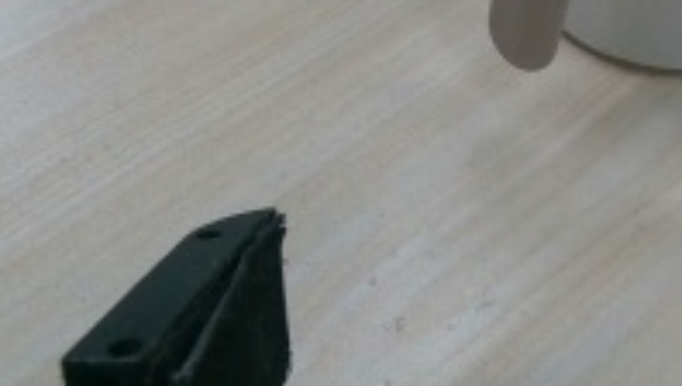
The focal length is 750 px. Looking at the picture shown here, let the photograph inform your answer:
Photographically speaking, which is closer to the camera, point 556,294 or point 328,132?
point 556,294

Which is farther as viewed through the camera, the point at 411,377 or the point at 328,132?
the point at 328,132

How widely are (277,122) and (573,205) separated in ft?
0.237

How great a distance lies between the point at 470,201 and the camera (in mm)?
166

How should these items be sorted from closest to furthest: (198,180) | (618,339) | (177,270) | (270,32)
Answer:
(177,270)
(618,339)
(198,180)
(270,32)

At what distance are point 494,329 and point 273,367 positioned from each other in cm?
6.4

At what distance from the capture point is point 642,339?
0.143 m

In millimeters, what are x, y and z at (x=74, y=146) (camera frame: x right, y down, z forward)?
(-59, -11, 184)

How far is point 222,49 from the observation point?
19.9 centimetres

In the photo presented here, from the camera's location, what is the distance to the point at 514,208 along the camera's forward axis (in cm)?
16.3

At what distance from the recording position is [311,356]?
0.149 metres

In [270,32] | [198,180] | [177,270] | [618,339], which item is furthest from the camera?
[270,32]

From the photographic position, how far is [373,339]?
0.491 feet

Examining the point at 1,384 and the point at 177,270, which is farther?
the point at 1,384

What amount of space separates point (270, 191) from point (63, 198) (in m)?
0.044

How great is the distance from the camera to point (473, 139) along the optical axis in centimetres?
17.6

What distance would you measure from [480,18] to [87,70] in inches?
3.92

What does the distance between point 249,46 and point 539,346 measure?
10.7cm

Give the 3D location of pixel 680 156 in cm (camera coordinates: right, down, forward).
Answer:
(8.0, -0.9, 16.7)

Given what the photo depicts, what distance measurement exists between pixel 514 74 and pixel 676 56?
4.1 centimetres

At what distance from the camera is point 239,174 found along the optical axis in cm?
17.6

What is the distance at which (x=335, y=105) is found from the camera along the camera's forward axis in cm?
18.5

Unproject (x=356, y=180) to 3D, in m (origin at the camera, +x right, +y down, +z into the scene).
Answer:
(0.004, -0.003, 0.172)
